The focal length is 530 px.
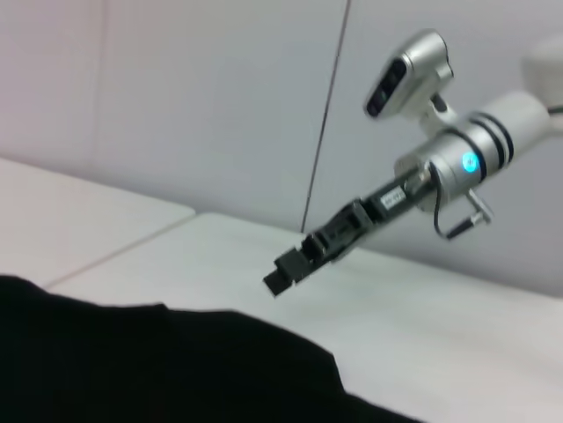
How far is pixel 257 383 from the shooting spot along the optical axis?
0.404m

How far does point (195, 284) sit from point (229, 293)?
3.8cm

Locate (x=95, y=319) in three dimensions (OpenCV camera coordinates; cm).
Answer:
(-15.1, 8.8, 45.3)

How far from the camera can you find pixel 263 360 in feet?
1.427

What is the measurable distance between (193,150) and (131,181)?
0.126 metres

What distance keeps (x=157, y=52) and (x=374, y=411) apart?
25.32 inches

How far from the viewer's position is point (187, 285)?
22.64 inches

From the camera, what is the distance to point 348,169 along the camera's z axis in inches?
31.72

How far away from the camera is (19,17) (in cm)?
87.3

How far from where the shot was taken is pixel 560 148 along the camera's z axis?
2.397 ft

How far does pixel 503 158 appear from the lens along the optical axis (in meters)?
0.487

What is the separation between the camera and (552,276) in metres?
0.768

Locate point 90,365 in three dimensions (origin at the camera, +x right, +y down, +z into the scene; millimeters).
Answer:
(-136, 111, 396)

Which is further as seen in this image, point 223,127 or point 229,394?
point 223,127

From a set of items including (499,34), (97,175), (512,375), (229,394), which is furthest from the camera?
(97,175)

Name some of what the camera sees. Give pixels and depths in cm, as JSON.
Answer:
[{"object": "pale wall", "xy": [176, 106], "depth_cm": 84.8}, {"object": "shirt", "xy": [158, 371], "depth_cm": 39.8}]

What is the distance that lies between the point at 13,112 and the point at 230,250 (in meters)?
0.497

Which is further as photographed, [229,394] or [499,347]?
[499,347]
